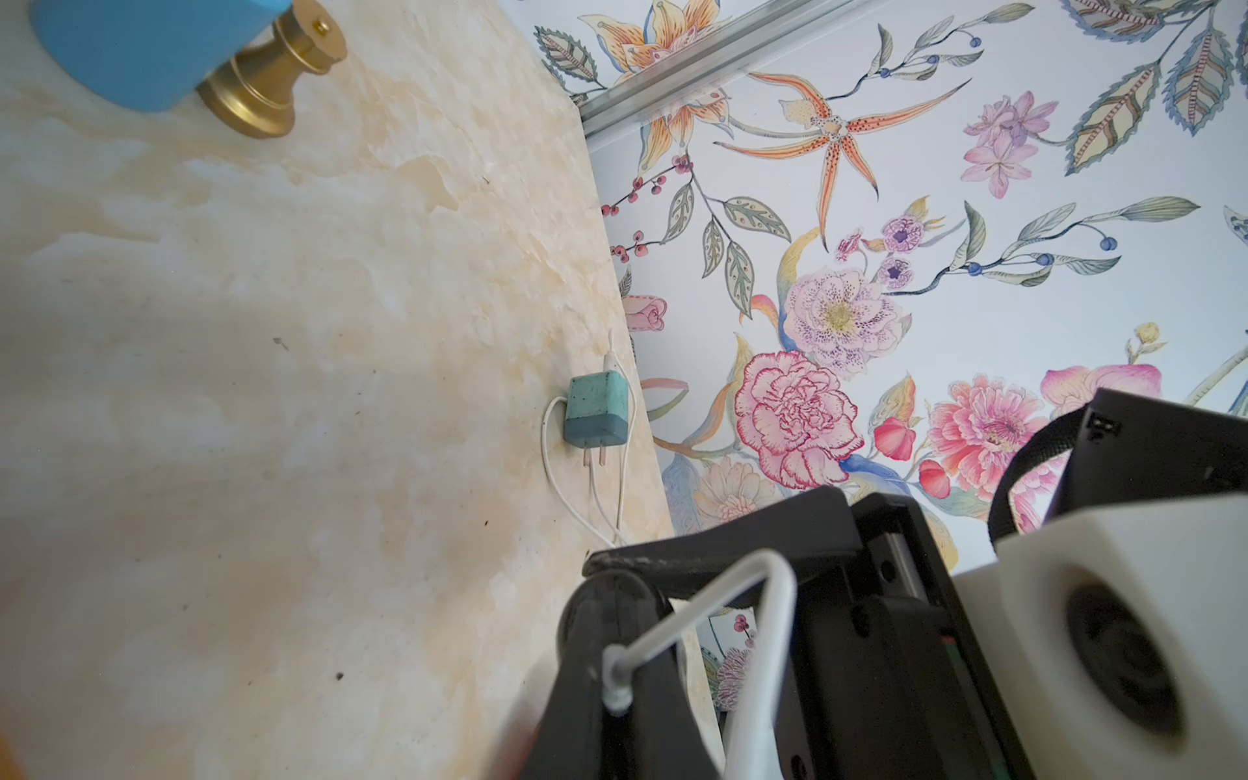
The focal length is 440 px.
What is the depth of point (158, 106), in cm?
12.9
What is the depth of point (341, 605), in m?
0.148
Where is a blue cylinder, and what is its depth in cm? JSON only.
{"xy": [136, 50], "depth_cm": 11.2}
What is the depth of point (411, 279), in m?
0.211
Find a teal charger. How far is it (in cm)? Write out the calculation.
Pixel: (595, 420)
Edge pixels: (595, 373), (595, 447)
Apparent size = 447 - 373 = 74 px
Actual size ≈ 4.9 cm
Depth = focal length * actual size / apparent size = 440 * 4.9 / 74 = 29.1 cm
